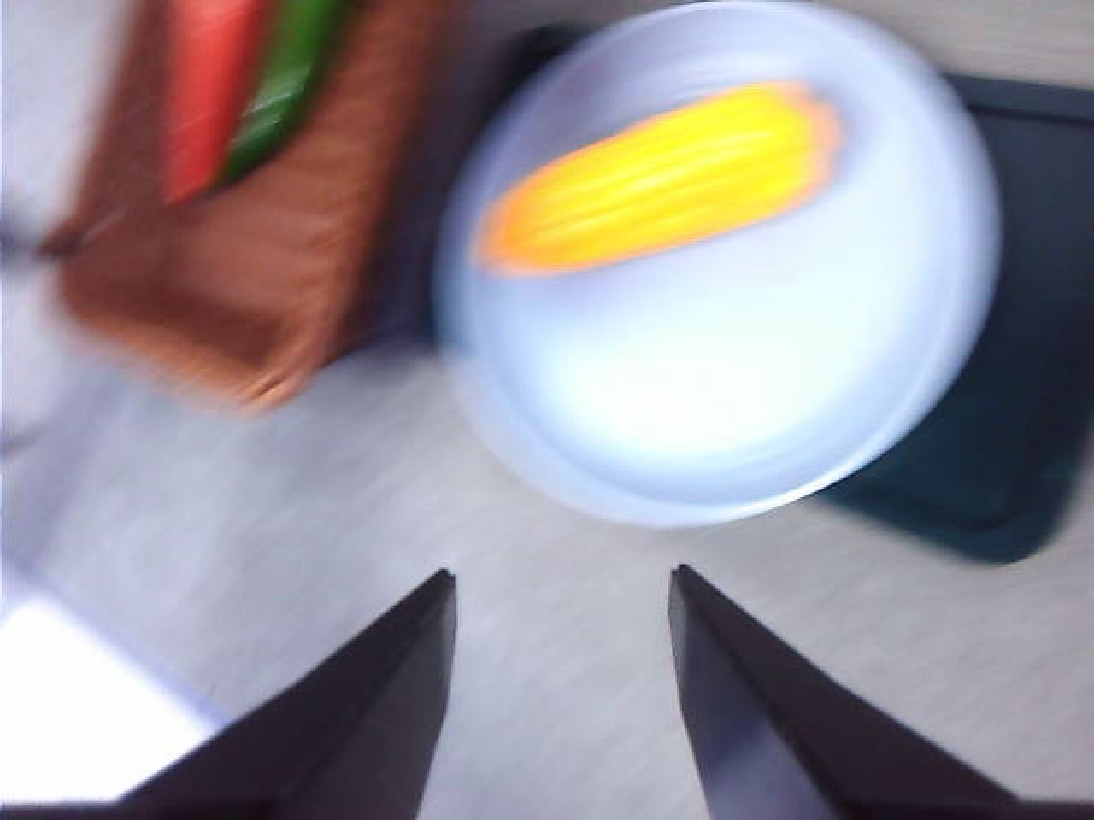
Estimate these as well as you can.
the corn at (705, 169) - width: 4.6 cm.
shallower of the curved green pepper at (298, 76) and the corn at (705, 169): The corn.
point-to-point distance the corn at (705, 169)–the curved green pepper at (298, 76): 22.4 cm.
est. length of the corn at (705, 169): 14.7 cm.
